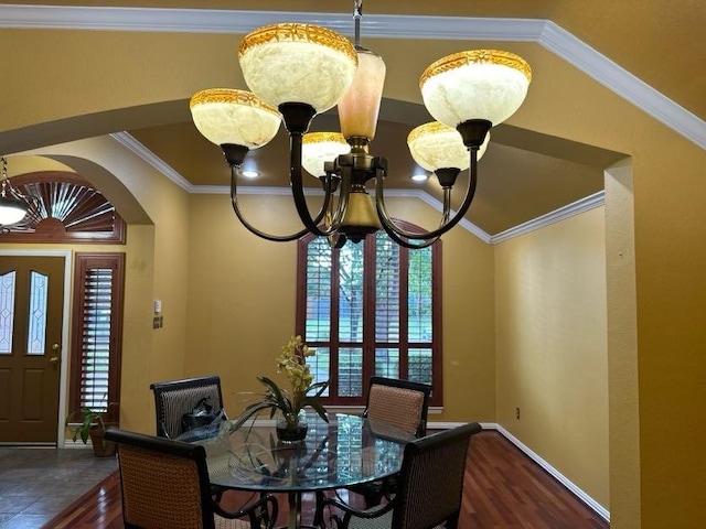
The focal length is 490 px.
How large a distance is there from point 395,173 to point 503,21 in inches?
116

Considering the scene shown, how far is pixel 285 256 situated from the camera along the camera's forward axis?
18.3 feet

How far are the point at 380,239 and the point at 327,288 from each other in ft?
2.71

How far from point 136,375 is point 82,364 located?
856 mm

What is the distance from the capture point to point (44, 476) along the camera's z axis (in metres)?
3.92

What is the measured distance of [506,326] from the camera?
5262 millimetres

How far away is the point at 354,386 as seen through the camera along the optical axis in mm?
5512

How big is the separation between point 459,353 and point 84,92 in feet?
15.2

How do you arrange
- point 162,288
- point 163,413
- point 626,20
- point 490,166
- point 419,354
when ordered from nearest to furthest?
point 626,20, point 163,413, point 490,166, point 162,288, point 419,354

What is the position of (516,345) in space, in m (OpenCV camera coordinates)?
(1.67, 0.83, 4.97)

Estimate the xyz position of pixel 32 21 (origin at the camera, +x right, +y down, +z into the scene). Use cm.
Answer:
(-123, -93, 187)

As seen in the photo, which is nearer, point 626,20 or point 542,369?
point 626,20

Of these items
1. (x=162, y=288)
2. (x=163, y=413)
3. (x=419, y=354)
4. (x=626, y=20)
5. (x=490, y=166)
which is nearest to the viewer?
(x=626, y=20)

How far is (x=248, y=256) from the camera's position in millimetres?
5555

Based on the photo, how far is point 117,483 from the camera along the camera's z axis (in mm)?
3863

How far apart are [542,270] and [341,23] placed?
3142 millimetres

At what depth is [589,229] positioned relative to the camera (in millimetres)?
3492

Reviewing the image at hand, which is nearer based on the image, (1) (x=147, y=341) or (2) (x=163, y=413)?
(2) (x=163, y=413)

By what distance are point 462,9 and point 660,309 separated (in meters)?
1.38

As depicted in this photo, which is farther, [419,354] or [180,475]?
[419,354]

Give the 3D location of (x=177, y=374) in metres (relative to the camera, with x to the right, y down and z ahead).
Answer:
(-1.85, 1.15, 5.13)

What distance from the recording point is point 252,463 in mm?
2203

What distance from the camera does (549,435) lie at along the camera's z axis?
4.15m
